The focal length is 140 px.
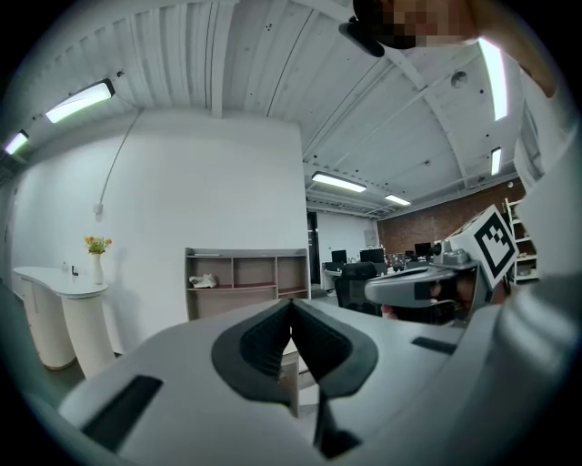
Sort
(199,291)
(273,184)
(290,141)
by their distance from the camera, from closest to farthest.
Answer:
(199,291)
(273,184)
(290,141)

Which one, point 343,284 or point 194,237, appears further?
point 343,284

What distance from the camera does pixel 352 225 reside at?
15.434 feet

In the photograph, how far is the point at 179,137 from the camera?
96.5 cm

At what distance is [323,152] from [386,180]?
1925 millimetres

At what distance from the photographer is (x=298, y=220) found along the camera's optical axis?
1.274 meters

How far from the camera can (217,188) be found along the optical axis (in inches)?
41.24

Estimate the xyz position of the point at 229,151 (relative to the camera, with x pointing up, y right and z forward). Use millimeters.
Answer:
(769, -581, 1135)

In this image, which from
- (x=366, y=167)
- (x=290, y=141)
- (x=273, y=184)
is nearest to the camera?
(x=273, y=184)

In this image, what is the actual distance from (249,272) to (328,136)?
2064mm

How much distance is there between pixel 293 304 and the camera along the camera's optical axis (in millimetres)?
101

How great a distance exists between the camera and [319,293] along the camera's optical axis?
3.805 metres

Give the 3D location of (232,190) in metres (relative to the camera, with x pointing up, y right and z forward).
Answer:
(0.355, -0.496, 1.092)

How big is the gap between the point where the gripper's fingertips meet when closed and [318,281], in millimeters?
4398

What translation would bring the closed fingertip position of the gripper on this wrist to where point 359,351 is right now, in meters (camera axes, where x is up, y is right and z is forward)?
(0.005, 0.020, -0.068)

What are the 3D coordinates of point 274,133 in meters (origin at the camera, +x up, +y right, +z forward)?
(1.130, -0.188, 1.364)

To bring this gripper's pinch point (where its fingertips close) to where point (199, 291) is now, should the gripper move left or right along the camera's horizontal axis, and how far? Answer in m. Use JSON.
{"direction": "left", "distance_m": 0.680}

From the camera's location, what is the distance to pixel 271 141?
1325 mm

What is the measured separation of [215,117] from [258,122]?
495 mm

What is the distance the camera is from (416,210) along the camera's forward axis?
12.094 feet

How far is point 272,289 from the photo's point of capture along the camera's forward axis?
41.81 inches

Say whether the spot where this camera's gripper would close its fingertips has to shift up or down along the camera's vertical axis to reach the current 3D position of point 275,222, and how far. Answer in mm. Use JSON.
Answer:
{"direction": "up", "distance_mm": 139}

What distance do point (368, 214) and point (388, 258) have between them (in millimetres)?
2623

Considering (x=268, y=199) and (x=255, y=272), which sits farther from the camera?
(x=268, y=199)

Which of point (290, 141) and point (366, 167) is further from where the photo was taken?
point (366, 167)

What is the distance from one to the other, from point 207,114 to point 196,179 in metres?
0.886

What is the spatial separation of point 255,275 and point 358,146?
2.379 metres
